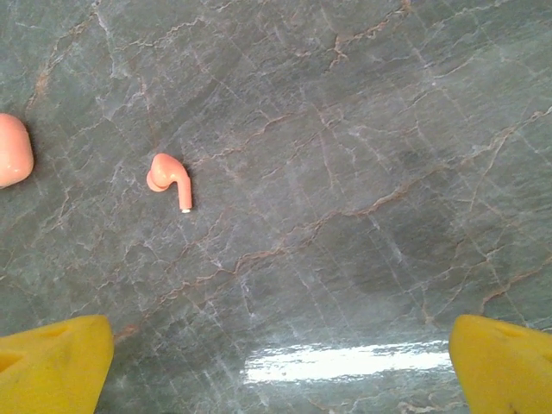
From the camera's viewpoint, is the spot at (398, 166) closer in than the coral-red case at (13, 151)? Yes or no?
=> yes
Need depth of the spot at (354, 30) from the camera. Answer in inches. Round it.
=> 6 in
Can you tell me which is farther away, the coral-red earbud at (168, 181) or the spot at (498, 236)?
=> the coral-red earbud at (168, 181)
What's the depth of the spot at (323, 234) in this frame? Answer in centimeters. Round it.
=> 15 cm
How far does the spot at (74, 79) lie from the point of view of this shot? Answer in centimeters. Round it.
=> 20 cm
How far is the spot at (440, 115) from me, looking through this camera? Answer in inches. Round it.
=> 5 in
